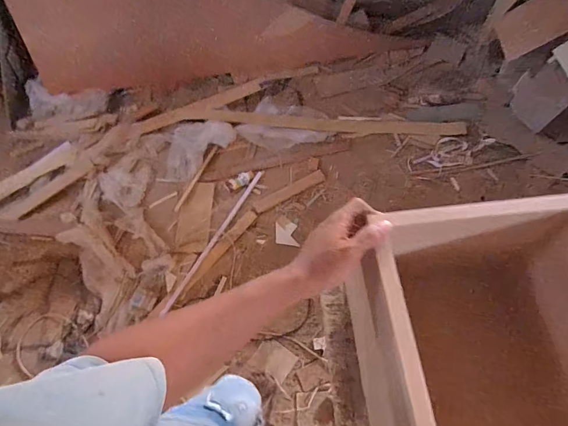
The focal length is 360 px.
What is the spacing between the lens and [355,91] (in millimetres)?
2186

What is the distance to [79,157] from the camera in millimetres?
1745

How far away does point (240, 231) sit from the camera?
1.57m

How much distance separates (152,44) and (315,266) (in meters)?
2.10

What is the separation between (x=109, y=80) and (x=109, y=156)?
0.56 m

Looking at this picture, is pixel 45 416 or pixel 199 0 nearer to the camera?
pixel 45 416

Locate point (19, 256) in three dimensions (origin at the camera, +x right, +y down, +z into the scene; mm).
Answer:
(-1117, 183, 1521)

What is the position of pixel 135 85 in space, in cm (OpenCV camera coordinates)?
(-83.5, -72.0, 203.0)

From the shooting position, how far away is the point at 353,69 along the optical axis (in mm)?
2179

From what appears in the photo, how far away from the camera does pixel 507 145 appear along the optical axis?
5.731ft

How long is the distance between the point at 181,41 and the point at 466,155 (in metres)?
1.69

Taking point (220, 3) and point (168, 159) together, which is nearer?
point (168, 159)

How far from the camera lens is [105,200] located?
1.65 m

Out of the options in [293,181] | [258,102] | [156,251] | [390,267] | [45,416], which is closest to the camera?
[45,416]

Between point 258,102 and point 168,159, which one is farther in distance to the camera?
point 258,102

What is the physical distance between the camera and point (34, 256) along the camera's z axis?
1.54m

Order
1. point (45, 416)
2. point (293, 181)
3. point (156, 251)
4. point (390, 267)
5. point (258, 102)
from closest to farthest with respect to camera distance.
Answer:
1. point (45, 416)
2. point (390, 267)
3. point (156, 251)
4. point (293, 181)
5. point (258, 102)

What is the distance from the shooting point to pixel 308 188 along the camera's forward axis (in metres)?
1.69

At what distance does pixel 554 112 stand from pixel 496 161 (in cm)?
30.2

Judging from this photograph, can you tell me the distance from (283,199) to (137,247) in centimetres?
66.9

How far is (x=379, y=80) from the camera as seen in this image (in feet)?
7.03

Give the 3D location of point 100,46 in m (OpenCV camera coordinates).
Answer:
(-1.000, -0.908, 1.968)

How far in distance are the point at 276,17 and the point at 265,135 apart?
0.80m
